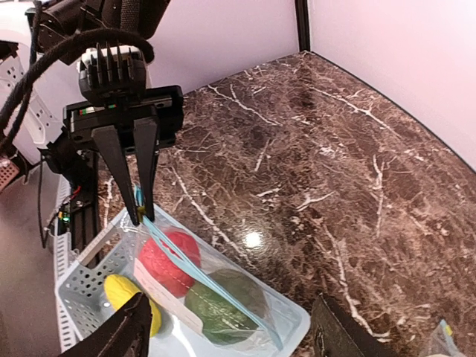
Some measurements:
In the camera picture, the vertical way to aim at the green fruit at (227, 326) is down.
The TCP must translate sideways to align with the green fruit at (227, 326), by 0.3 cm to the left.
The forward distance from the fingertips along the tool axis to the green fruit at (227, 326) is 4.0 cm.
